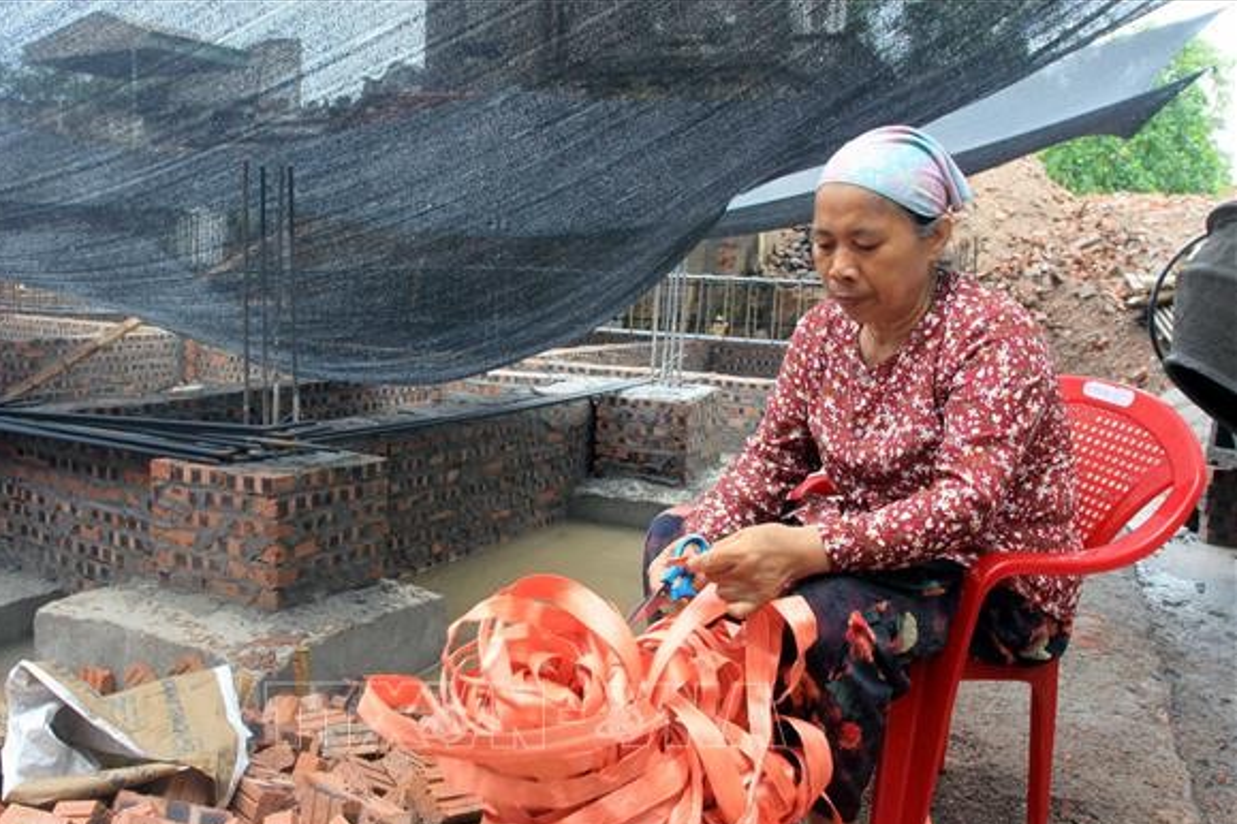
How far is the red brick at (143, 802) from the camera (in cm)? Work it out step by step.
Edges: (112, 800), (168, 805)
True size ≈ 12.8 cm
Apparent size = √((168 - 112)² + (805 - 800)²) = 56 px
Focal length ≈ 1130 px
Depth = focal length · true size / apparent size = 1130 · 12.8 / 56 = 258.3 cm
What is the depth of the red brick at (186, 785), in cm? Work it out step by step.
Edges: (150, 788), (215, 796)
True size ≈ 15.8 cm
Apparent size = √((215 - 150)² + (796 - 788)²) = 65 px
Depth = focal length · true size / apparent size = 1130 · 15.8 / 65 = 274.7 cm
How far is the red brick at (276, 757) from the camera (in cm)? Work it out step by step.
Edges: (250, 758), (296, 758)
True size ≈ 11.9 cm
Apparent size = 296 - 250 = 46 px
Depth = focal length · true size / apparent size = 1130 · 11.9 / 46 = 292.3 cm
